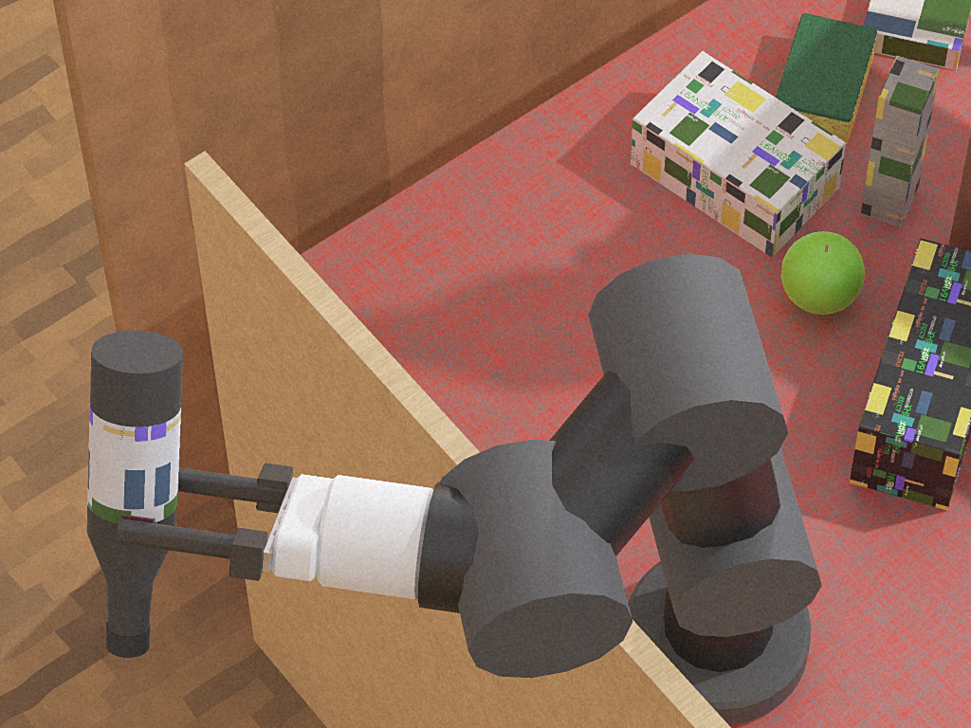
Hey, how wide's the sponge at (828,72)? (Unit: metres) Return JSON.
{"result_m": 0.07}

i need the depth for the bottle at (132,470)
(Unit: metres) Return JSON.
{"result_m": 2.09}

